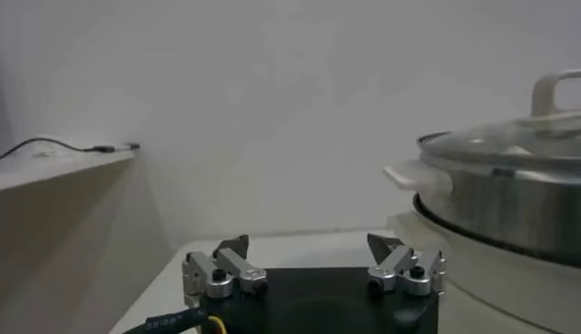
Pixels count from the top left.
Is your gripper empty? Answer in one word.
Yes
The steamer seen at (508, 191) to the point at (194, 215), how far?
0.581 m
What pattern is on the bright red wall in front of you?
The wall is plain white.
Is the point at (194, 215) further away from the camera than the steamer seen at (508, 191)? Yes or no?
Yes
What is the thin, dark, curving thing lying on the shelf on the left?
It is a black cable.
How far apart are the point at (355, 191) and the point at (280, 142) in real space, point to point?
0.192 m
